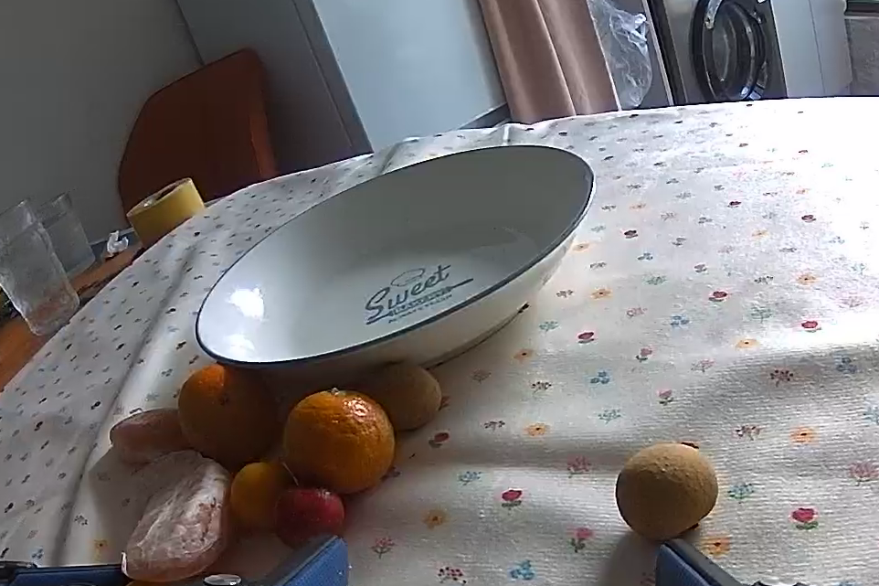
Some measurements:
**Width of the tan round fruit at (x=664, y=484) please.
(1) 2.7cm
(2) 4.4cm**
(1) 2.7cm

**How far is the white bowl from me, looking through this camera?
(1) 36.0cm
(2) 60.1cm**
(1) 36.0cm

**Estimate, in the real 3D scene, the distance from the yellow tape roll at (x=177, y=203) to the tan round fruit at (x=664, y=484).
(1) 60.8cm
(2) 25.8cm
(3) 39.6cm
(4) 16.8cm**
(1) 60.8cm

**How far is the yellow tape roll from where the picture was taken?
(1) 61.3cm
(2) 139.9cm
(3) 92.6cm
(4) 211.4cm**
(1) 61.3cm

